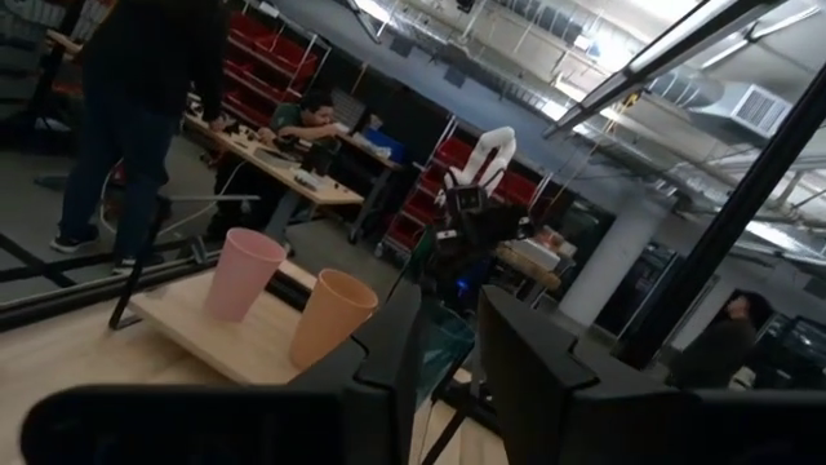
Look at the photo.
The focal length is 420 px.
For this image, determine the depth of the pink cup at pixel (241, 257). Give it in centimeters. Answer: Around 53.0cm.
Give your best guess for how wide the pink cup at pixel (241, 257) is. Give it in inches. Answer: Looks like 2.6in.
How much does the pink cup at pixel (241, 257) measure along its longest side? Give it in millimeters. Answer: 125mm end to end.
